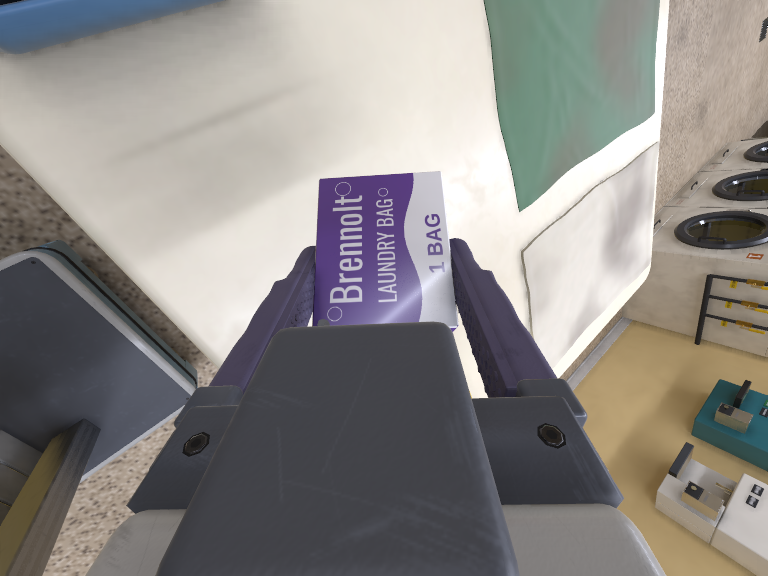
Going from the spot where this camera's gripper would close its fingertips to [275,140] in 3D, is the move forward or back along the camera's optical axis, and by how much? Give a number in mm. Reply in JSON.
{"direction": "forward", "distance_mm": 83}

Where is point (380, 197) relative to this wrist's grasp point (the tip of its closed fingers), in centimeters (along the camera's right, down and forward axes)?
(-0.2, -2.9, -1.2)

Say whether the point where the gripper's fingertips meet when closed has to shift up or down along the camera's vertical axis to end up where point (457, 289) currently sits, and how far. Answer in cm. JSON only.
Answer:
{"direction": "down", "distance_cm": 1.9}

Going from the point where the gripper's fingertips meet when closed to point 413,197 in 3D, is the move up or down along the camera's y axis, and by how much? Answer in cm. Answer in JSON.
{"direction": "up", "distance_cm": 2.9}

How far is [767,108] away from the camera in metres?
4.036

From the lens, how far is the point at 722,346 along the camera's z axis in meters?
2.564

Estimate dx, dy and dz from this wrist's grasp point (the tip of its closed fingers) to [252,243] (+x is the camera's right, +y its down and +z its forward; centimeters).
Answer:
(-11.6, -2.1, 9.4)

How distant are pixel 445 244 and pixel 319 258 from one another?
0.062 meters

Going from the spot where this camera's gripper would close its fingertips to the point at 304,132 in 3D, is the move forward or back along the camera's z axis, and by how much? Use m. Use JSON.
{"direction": "forward", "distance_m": 0.094}

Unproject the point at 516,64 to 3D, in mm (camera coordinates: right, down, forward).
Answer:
(164, -276, 367)

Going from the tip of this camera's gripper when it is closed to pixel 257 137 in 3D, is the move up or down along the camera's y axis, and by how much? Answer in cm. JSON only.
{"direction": "up", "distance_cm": 10.5}

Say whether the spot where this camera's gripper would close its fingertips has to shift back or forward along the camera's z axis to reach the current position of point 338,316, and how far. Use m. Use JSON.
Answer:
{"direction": "back", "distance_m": 0.031}

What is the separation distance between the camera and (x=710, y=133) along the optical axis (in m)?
3.179

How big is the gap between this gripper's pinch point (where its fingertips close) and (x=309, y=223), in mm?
143

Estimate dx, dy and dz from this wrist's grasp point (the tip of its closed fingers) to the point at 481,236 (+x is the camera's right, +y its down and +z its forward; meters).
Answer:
(0.135, -0.053, 0.245)

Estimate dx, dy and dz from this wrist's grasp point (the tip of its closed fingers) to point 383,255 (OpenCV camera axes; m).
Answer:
(0.000, 0.002, -0.023)

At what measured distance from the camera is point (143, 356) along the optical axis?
81.5 centimetres

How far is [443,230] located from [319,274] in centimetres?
6.5

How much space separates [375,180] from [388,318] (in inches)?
2.97

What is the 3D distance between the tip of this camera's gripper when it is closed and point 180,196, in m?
0.174
